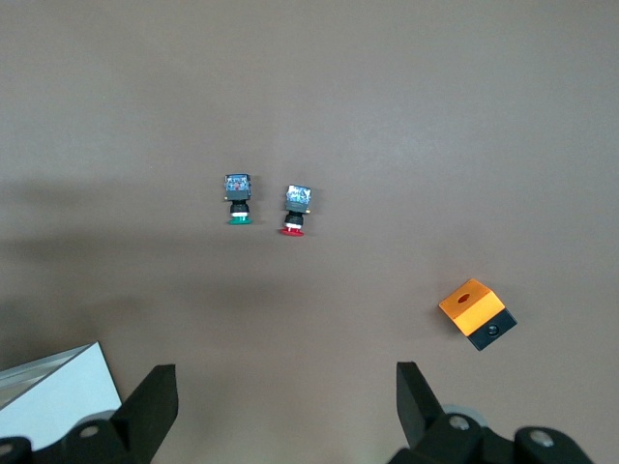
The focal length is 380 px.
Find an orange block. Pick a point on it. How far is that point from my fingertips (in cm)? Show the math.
Where the fingertips would meet: pixel (287, 369), depth ≈ 16.4 cm
Orange block: pixel (474, 304), depth ≈ 54.4 cm
Ahead = object depth - fingertip depth = 54.4 - 16.4 = 38.0 cm
Right of the fingertips ≈ 24.8 cm
Down from the fingertips ≈ 4.3 cm
Straight-line distance = √(ahead² + right² + down²) = √(38.0² + 24.8² + 4.3²) = 45.6 cm
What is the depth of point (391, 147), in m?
0.588
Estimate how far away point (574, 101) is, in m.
0.568
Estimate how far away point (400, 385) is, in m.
0.146
